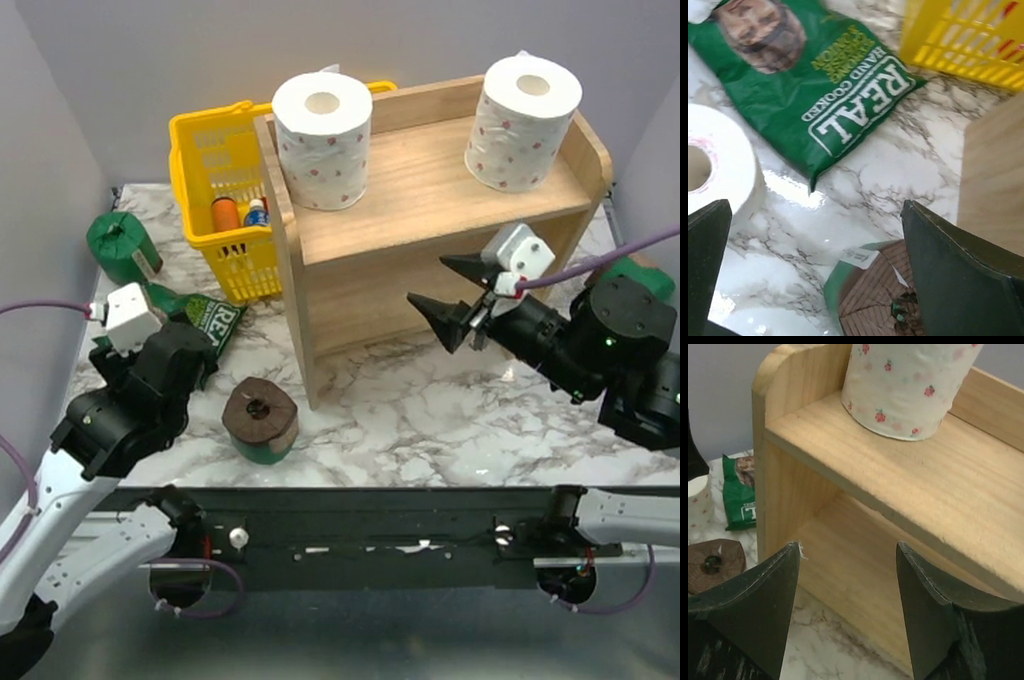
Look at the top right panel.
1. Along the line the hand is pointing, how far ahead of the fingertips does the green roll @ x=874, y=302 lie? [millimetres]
8 millimetres
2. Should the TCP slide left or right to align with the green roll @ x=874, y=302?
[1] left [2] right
2
